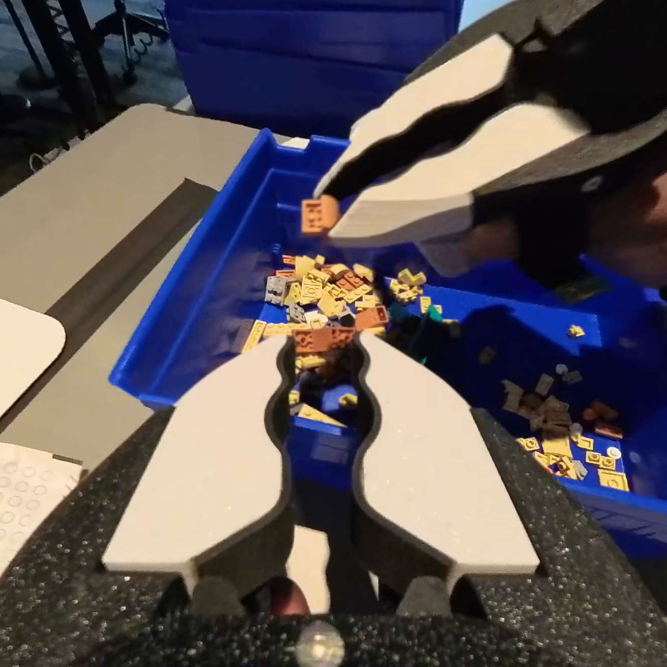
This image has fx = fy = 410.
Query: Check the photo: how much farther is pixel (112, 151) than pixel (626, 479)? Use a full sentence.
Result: Taking pixel (626, 479) as the reference, pixel (112, 151) is farther away by 8.2 in.
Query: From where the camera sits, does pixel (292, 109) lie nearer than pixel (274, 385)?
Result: Nope
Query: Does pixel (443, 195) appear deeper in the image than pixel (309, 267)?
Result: Nope
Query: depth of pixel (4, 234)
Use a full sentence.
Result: The estimated depth of pixel (4, 234) from the camera is 14.4 in.
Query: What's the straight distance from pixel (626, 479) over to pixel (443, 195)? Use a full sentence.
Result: Measured point to point, pixel (626, 479) and pixel (443, 195) are 8.8 in apart.
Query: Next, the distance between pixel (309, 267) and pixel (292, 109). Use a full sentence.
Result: The Euclidean distance from pixel (309, 267) to pixel (292, 109) measures 9.7 in.
